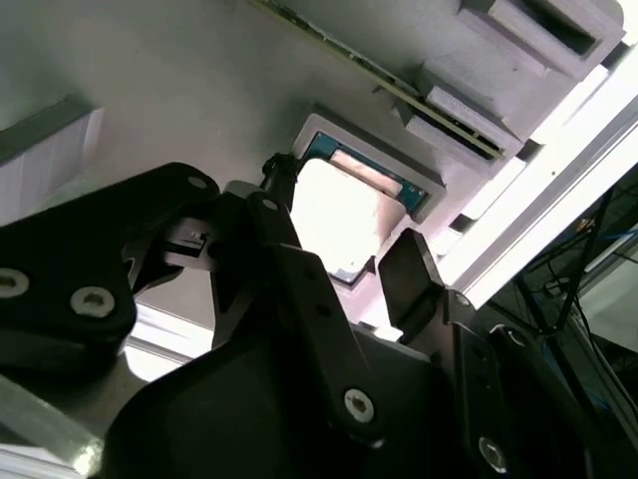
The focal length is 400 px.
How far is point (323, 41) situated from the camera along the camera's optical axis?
0.368ft

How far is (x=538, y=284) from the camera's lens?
1175 mm

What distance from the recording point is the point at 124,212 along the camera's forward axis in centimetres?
8.8

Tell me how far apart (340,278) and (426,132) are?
0.251 feet

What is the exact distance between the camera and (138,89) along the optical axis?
0.141 m

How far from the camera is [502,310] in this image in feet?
3.114

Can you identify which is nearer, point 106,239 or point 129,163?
point 106,239

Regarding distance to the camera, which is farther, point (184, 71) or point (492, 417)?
point (184, 71)

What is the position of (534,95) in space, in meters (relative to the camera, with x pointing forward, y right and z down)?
(0.135, 0.075, -0.049)

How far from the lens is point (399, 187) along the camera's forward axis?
14.4cm

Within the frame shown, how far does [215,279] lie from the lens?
0.117m

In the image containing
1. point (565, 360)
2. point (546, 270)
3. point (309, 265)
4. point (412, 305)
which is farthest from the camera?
point (546, 270)

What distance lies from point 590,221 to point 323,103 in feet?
3.888

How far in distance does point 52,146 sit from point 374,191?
10.9 cm

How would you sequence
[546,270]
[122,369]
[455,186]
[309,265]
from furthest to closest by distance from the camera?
[546,270] → [455,186] → [309,265] → [122,369]

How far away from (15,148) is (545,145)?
0.181 metres

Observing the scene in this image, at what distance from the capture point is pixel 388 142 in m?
0.147

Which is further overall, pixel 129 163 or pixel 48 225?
pixel 129 163

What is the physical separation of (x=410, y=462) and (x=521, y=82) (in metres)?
0.124

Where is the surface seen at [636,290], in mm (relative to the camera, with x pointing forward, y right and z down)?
(1090, 891, 152)

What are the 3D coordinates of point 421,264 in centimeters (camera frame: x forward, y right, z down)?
(13.6, 3.6, 1.0)

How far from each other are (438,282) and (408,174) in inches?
1.60

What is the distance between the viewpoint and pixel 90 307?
0.212ft
